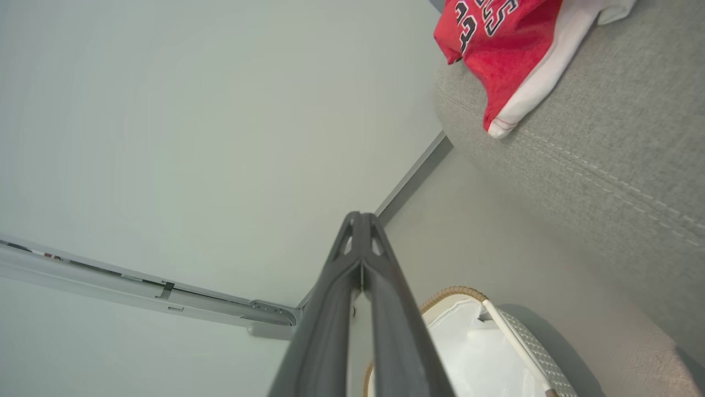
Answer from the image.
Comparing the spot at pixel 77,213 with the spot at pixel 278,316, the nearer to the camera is the spot at pixel 77,213.
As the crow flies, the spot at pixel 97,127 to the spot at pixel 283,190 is 395 millimetres.
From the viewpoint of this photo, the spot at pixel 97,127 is 518 millimetres away.
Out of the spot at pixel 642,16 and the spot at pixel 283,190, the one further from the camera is the spot at pixel 283,190.
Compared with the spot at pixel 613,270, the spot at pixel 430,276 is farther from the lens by 451 millimetres.
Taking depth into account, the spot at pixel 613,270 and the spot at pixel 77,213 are 921 millimetres apart.
